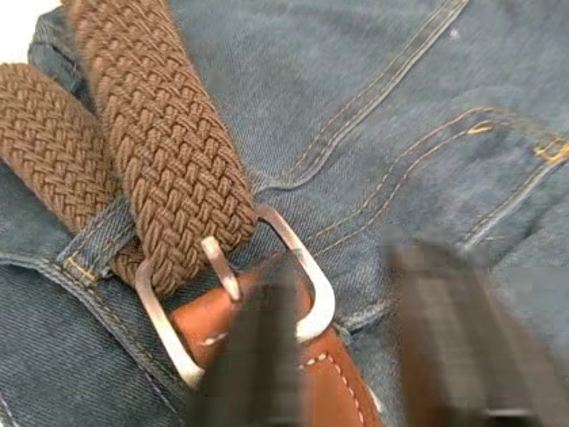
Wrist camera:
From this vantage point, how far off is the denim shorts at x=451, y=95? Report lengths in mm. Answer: 222 millimetres
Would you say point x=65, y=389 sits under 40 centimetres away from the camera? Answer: Yes
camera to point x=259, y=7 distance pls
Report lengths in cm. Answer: 27.0 centimetres
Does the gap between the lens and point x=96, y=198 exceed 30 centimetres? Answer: No
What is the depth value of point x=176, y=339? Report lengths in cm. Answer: 11.3 centimetres
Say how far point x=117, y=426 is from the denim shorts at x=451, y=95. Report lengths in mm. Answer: 176 millimetres
